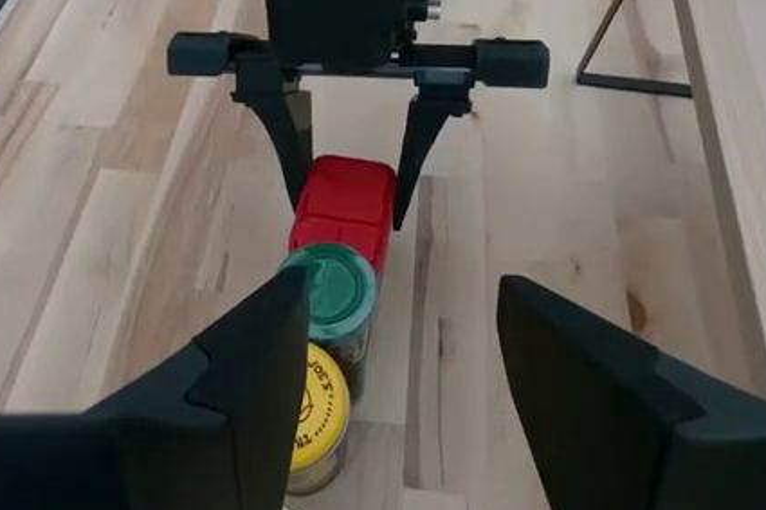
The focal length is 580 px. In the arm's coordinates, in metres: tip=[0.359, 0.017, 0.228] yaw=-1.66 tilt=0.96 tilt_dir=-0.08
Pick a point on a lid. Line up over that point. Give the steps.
Lid: at (323, 417)
Where the gripper would land: (377, 488)
Error right in the image ≈ -0.023 m
Error up in the image ≈ 0.009 m
Image right, in the arm's axes = (cos(yaw), sin(yaw)) = (cos(-1.66), sin(-1.66)) = (-0.089, -0.996)
Image up, in the arm's axes = (-sin(yaw), cos(yaw)) = (0.996, -0.089)
Move = error right * image right + error up * image up = -0.023 * (-0.089, -0.996) + 0.009 * (0.996, -0.089) = (0.011, 0.022) m
Goal = tip + move = (0.359, 0.017) + (0.011, 0.022) = (0.370, 0.039) m
Length of the move = sqrt(0.011^2 + 0.022^2) = 0.025 m
Lined up already (within 0.02 m)? 0.025 >= 0.02, so no
